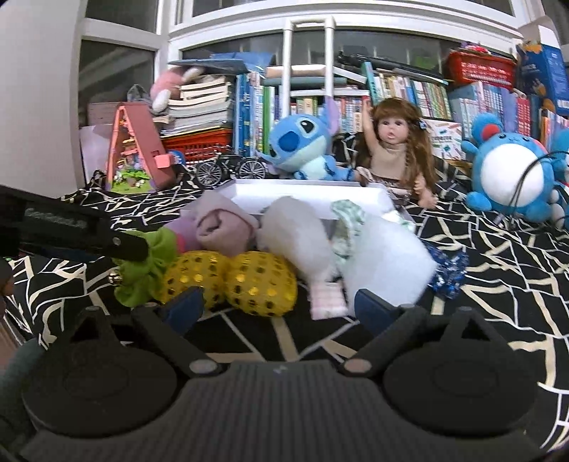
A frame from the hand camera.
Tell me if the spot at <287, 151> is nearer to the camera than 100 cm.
yes
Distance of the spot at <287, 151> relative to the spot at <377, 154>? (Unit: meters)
0.198
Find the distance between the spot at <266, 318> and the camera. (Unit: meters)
0.196
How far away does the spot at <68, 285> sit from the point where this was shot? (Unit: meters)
0.222
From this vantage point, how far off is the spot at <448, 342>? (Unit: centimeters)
6.3
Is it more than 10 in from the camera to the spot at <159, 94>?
yes
